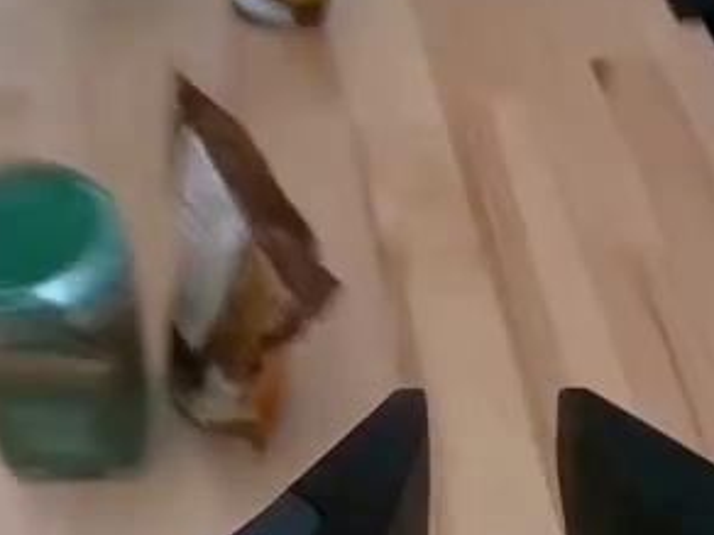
Who's farther from the camera here, the point at 211,113 or the point at 702,138?
Answer: The point at 702,138
the camera and the point at 13,91 more than 20 centimeters apart? Yes or no?
Answer: Yes
what depth is the point at 556,116 at
A rough figure will do.
Answer: 40 centimeters
which of the point at 321,91 and the point at 695,404 does the camera see from farther away
Answer: The point at 321,91
Give an estimate of the distance between the point at 333,480 and the point at 211,113. A rough figure will do.
Answer: 15 centimeters
Depth estimate for the point at 333,480, please. A rough figure will do.
Answer: 8 centimeters
Now find how far the point at 321,91 is from the point at 695,404. A rough figure will do.
Answer: 22 centimeters
